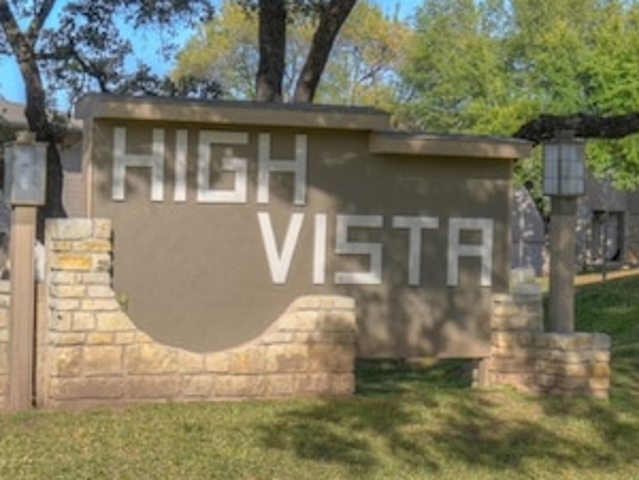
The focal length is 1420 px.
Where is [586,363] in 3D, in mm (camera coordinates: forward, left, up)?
(12803, -2349, -1091)

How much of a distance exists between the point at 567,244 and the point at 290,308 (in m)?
2.88

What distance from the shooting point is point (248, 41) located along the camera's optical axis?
51.2 m

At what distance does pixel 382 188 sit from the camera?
41.6 ft

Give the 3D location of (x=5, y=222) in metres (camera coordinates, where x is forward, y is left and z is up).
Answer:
(38.27, 8.60, 0.47)

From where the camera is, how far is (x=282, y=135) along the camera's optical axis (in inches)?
483

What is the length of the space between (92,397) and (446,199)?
384 centimetres

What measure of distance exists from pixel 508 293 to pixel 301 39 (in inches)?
1357

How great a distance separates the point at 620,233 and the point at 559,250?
46.7 m

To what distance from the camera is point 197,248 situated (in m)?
11.9

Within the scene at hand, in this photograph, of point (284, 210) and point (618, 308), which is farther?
point (618, 308)

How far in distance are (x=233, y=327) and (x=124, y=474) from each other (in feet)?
9.97

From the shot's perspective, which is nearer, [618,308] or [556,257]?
[556,257]

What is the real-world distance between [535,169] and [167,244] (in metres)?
38.3

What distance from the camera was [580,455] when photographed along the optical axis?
11109 mm

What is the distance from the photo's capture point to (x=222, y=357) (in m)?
11.6

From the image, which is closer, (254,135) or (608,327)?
(254,135)

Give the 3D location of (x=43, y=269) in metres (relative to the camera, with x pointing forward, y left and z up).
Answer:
(11.29, 2.22, -0.24)

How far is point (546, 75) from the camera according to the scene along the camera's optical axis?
49372mm

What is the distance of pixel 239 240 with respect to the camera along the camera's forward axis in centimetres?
1209

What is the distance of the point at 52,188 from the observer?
56.9 feet
